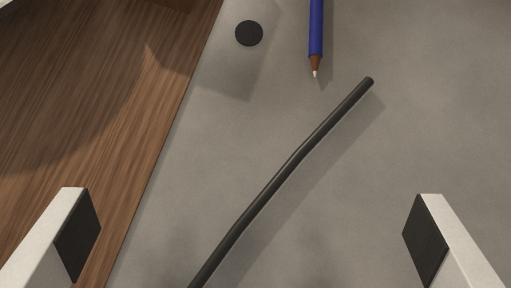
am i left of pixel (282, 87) yes
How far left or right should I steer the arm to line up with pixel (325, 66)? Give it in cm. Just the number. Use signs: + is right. 4.4
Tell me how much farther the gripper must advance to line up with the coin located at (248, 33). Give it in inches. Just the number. 5.6
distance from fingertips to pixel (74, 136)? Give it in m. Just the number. 0.139
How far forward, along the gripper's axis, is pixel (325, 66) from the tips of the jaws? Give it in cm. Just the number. 12.8
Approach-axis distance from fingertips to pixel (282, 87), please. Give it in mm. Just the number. 116
